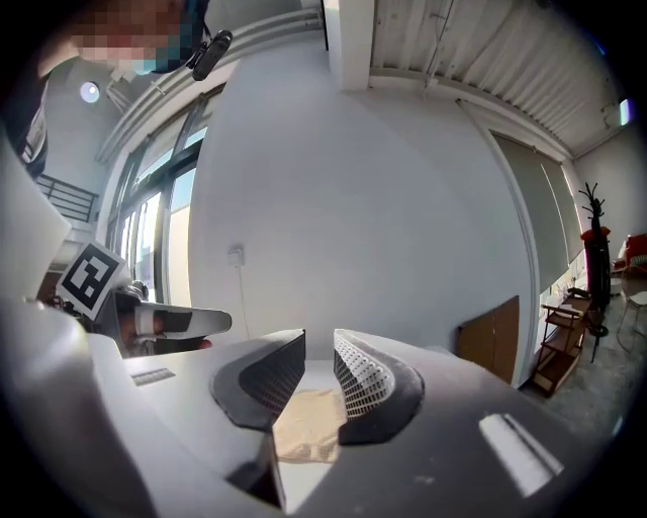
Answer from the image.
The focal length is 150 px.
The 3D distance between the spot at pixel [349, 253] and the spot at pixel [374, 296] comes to 23.1 cm.
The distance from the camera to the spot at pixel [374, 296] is 66.1 cm.
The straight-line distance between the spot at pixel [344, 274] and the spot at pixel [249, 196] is 66.9 cm.
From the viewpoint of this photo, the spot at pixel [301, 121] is 80.4 cm away.
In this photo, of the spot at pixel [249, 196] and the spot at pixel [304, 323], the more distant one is the spot at pixel [249, 196].
